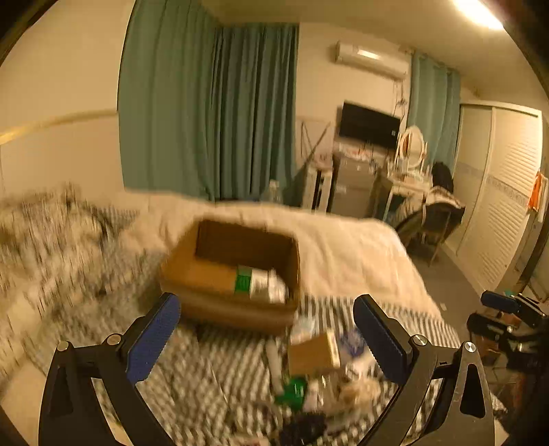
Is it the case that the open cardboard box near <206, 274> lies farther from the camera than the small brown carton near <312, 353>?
yes
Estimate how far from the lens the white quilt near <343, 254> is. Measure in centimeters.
65.7 cm
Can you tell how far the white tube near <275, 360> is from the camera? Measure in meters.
0.380 m
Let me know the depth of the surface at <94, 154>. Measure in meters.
0.714 m
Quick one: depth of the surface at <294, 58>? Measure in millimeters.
1673 mm
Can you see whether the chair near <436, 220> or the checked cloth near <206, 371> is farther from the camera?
the chair
